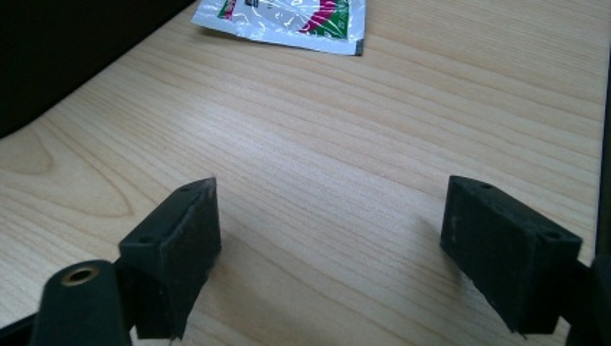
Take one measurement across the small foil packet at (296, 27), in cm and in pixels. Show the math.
True size ~ 7.7 cm
Edges: (203, 27), (363, 27)
Apparent size = 363 - 203 = 160 px
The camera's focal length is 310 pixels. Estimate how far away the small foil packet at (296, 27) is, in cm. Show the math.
Distance from the camera = focal length * true size / apparent size = 310 * 7.7 / 160 = 14.9 cm
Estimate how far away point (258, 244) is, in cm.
10.4
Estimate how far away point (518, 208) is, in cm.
6.8
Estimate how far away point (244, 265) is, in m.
0.100
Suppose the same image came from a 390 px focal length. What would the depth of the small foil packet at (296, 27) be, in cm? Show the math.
Distance from the camera = focal length * true size / apparent size = 390 * 7.7 / 160 = 18.8 cm
